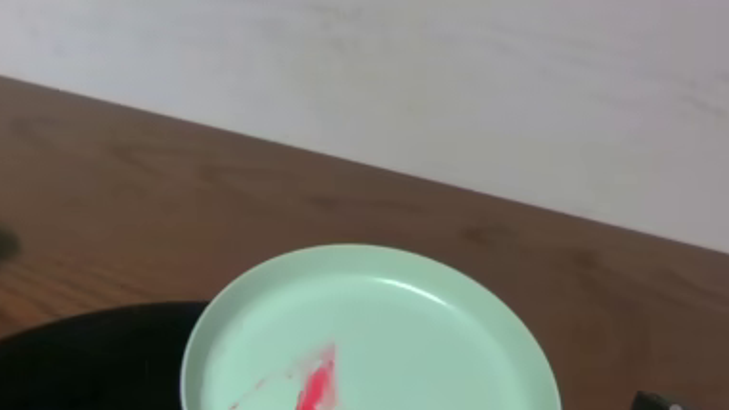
(1) what depth is the spot at <354, 163> at
Options: 62 centimeters | 97 centimeters | 152 centimeters
Solution: 62 centimeters
(2) The spot at <429, 276> or the spot at <483, 154>: which one is nearer the camera?
Options: the spot at <429, 276> | the spot at <483, 154>
Solution: the spot at <429, 276>
(3) Need the farther of the spot at <638, 368> and the spot at <196, 146> from the camera.
Options: the spot at <196, 146> | the spot at <638, 368>
Solution: the spot at <196, 146>
(4) I'm trying to tell which is farther from the camera, the spot at <322, 318> or the spot at <689, 100>.
Options: the spot at <322, 318> | the spot at <689, 100>
Solution: the spot at <689, 100>
(5) what's the real distance the spot at <354, 163> to the spot at <689, 100>
Options: 268 centimeters | 30 centimeters | 62 centimeters | 128 centimeters
Solution: 30 centimeters
